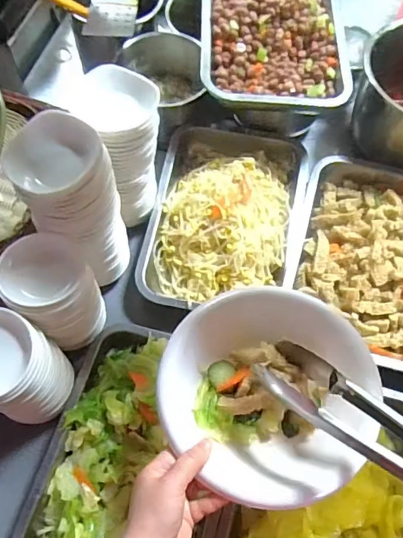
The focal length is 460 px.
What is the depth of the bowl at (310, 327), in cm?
44.7
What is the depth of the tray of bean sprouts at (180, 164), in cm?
64.1
